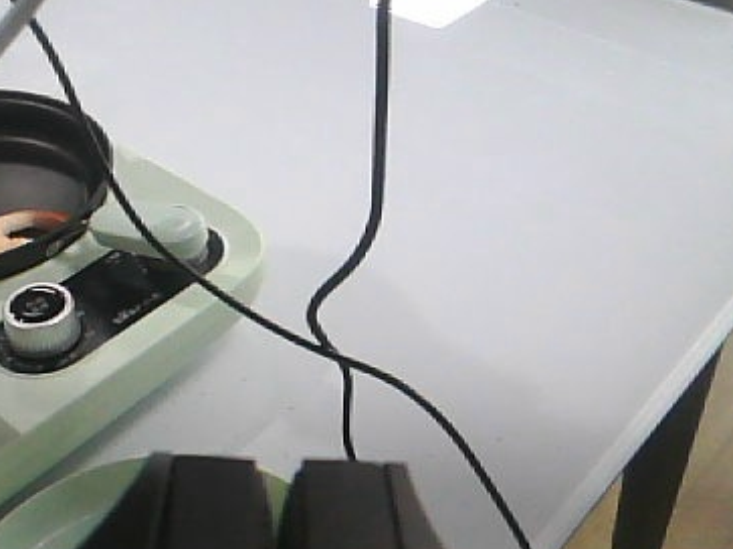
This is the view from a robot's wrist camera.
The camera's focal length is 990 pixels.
Estimate the distance between the camera and pixel (487, 299). Round it.
58 cm
Hey, which is nearer the camera, pixel (97, 289) or pixel (701, 309)?
pixel (97, 289)
Of pixel (265, 126) and pixel (538, 479), which has the smaller depth?
pixel (538, 479)
